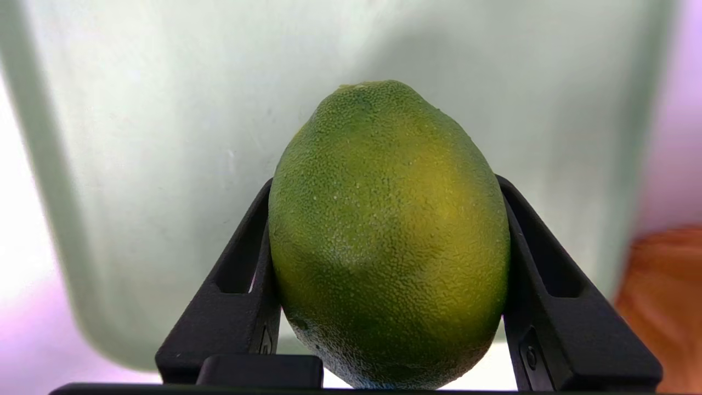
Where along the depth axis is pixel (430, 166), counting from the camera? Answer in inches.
Approx. 3.2in

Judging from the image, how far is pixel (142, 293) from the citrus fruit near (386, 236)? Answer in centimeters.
Approx. 15.7cm

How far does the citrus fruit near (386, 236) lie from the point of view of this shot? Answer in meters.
Approx. 0.075m

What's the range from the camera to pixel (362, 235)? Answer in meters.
Approx. 0.076m

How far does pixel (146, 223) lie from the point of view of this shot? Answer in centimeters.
Approx. 16.6cm

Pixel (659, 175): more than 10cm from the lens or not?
Yes

